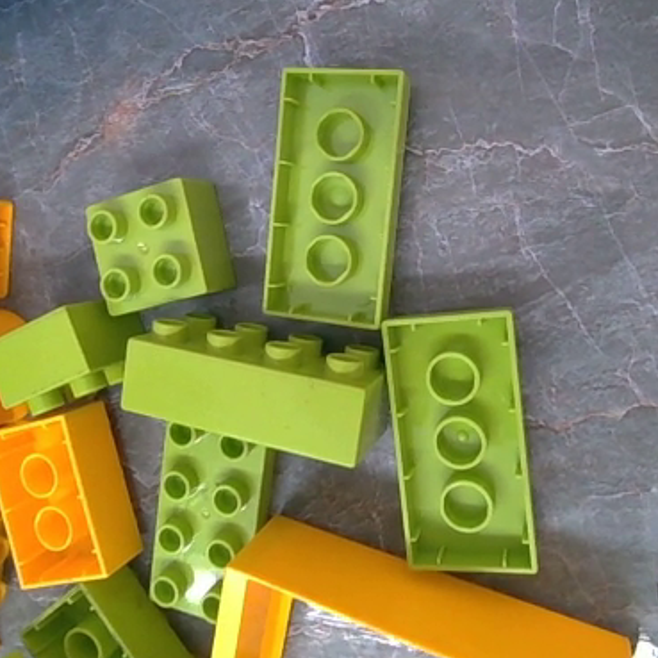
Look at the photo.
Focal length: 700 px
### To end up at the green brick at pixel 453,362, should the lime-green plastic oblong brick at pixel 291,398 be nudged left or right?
Right

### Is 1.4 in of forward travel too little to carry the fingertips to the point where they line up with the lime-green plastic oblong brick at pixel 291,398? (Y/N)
Y

